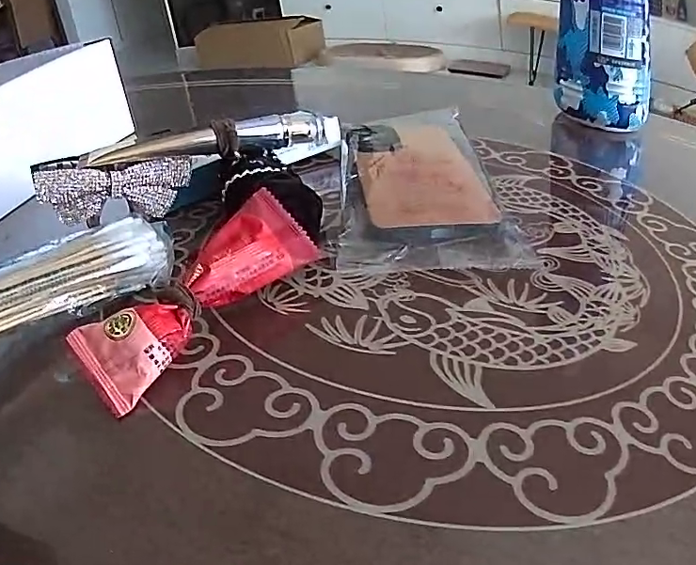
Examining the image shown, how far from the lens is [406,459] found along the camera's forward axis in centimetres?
18.7

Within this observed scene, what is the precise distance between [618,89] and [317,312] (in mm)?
346

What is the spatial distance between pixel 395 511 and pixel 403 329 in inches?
3.55

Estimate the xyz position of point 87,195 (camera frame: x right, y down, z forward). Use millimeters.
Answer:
(-138, -54, 292)

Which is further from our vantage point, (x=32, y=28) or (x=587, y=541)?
(x=32, y=28)

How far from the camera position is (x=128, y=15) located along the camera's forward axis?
4.27 m

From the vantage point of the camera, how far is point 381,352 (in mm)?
233

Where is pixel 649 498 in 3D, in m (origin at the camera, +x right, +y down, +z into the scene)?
(0.105, 0.065, 0.168)

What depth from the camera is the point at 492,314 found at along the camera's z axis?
251mm

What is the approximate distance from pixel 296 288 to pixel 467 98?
13.26 inches

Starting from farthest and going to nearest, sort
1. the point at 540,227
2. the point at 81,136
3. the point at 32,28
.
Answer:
the point at 32,28 > the point at 81,136 > the point at 540,227

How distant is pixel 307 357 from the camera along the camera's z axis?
23.3 centimetres

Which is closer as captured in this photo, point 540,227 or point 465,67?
point 540,227

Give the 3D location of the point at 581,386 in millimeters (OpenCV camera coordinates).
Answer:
(92, 36, 212)

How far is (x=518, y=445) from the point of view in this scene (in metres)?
0.19

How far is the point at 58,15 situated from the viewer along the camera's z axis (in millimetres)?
3831

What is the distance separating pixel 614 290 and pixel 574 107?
0.26m

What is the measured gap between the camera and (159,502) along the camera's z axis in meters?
0.18

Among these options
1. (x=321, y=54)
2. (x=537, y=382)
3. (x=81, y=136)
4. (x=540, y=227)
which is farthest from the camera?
(x=321, y=54)

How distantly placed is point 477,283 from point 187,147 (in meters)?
0.17

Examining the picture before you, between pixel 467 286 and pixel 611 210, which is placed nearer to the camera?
pixel 467 286

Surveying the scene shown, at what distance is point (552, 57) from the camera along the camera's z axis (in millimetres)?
2469

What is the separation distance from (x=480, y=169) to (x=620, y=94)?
7.04 inches
